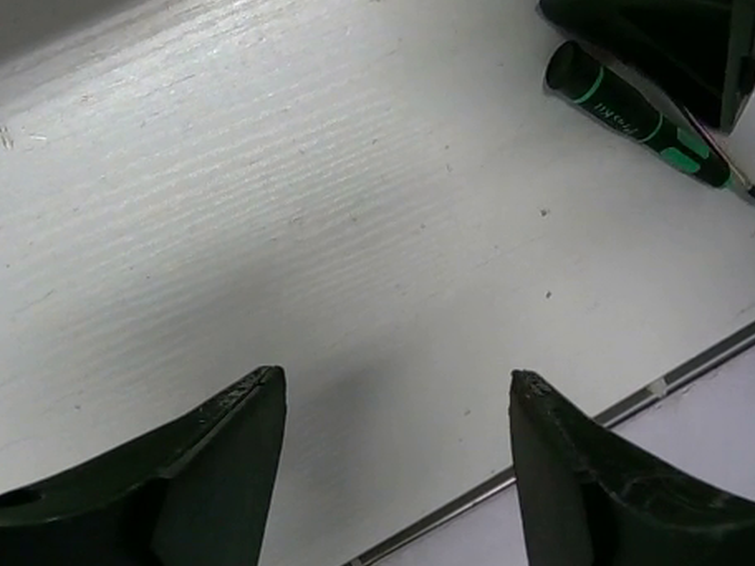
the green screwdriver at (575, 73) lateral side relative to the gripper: right
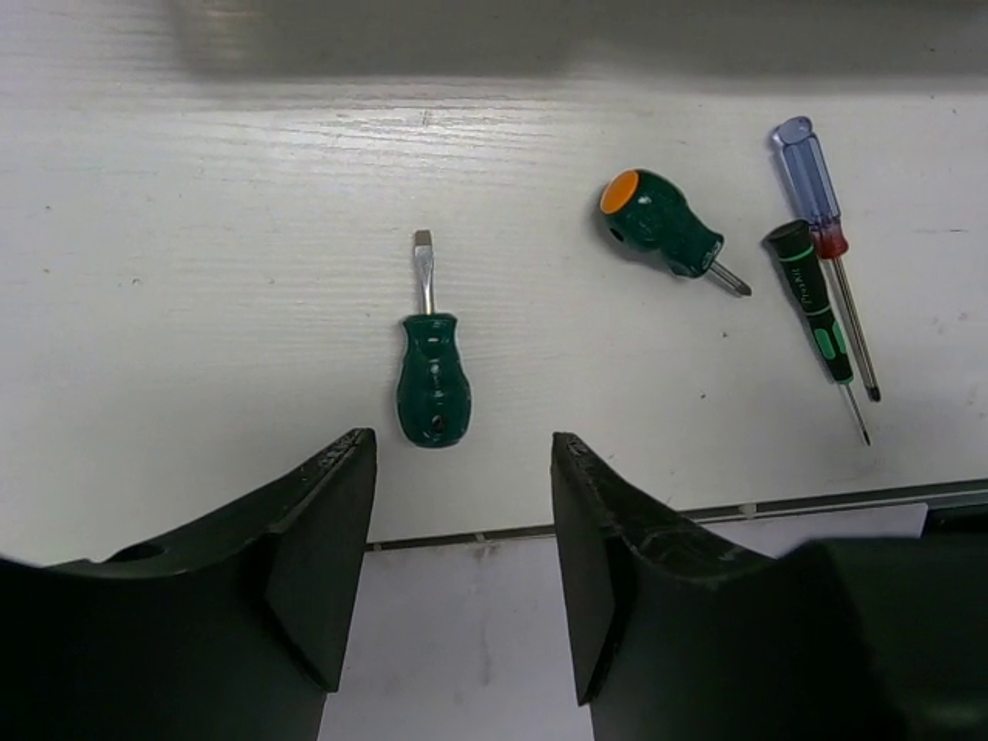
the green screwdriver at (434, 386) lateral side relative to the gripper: left
